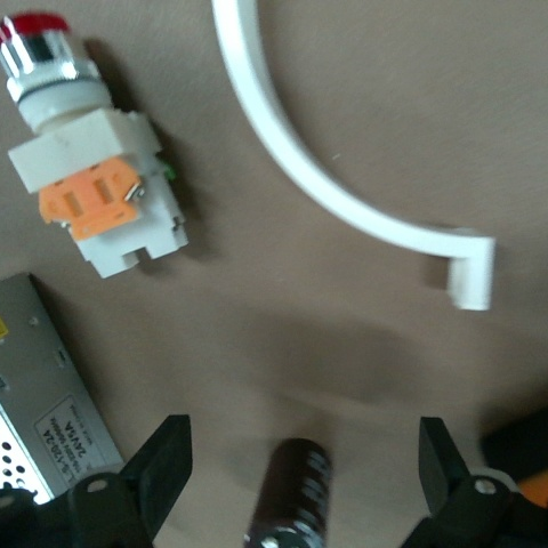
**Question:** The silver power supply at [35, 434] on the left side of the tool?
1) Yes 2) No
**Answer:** 1) Yes

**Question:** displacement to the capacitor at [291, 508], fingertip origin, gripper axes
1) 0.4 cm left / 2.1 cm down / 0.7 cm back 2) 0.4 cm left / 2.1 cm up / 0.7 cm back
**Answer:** 1) 0.4 cm left / 2.1 cm down / 0.7 cm back

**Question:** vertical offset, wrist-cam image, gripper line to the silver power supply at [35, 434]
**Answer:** 0.5 cm up.

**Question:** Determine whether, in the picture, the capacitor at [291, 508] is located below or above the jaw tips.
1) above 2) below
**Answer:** 2) below

